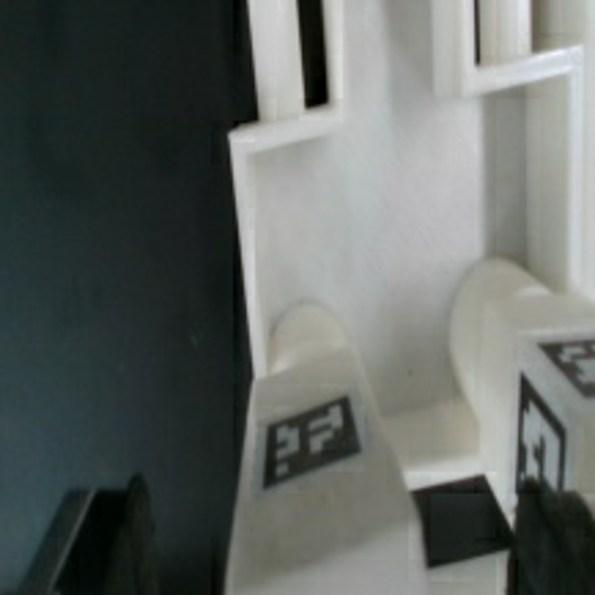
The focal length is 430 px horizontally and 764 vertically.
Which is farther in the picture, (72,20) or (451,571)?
(451,571)

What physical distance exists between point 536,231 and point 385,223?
0.052 meters

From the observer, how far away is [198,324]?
0.161 m

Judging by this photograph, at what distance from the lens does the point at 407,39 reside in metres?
0.146

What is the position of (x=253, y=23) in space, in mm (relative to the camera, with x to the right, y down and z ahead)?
(-14, -48, 134)

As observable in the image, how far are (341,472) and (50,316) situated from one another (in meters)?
0.128

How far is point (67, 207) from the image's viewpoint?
0.154 meters

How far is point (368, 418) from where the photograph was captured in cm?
9.0

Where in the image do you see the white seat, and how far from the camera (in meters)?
(377, 196), 0.153 meters

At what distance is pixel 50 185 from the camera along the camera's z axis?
15.3 cm

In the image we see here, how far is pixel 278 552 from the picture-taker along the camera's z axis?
2.78 inches

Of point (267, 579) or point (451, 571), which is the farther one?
point (451, 571)

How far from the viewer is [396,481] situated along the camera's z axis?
74mm

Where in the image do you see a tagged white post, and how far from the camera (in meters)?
[313, 429], 0.093 meters

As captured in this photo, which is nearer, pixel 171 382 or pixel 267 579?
pixel 267 579

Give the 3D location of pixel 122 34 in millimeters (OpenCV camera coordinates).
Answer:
(-59, -50, 146)

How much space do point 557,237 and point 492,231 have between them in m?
0.021

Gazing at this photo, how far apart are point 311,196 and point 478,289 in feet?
0.197

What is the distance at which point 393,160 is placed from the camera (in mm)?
151
